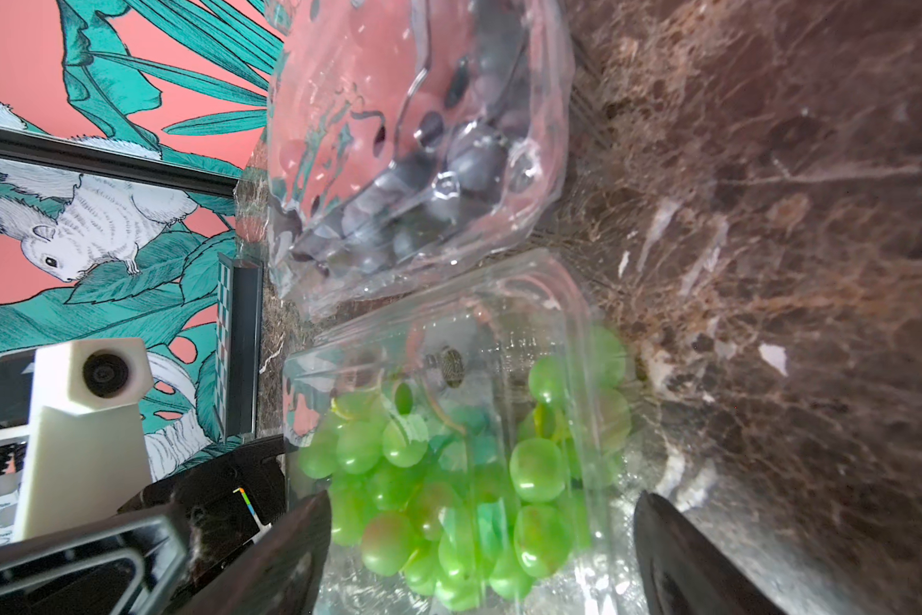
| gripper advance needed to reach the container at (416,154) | 3 cm |
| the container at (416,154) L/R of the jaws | left |
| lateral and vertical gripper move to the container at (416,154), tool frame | 2 cm left, 8 cm up |
